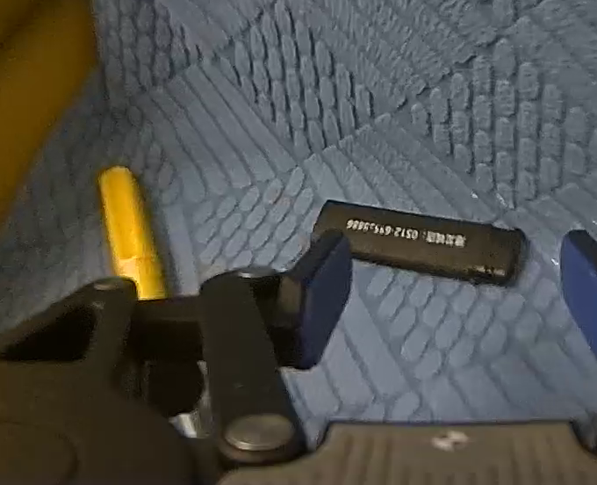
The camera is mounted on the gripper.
Query: The screwdriver handle at (125, 231) is how far from the camera? Use a full sentence.
Result: From the viewpoint of this photo, the screwdriver handle at (125, 231) is 0.280 meters away.
Query: Let me know the depth of the point at (514, 215). Use a full sentence.
Result: The photo places the point at (514, 215) at a depth of 0.221 meters.
Query: Tell me: the point at (593, 162) or the point at (430, 170), which is nearer the camera? Use a full sentence.
Result: Between the point at (430, 170) and the point at (593, 162), the nearer to the camera turns out to be the point at (593, 162).
Query: Which is further into the scene, the point at (413, 454) or the point at (520, 327)? Use a full sentence.
Result: Looking at the point at (413, 454) and the point at (520, 327), the one further back is the point at (520, 327).
Query: What is the depth value of the lighter at (420, 242)? Use a full sentence.
Result: The distance from the camera to the lighter at (420, 242) is 0.234 meters.
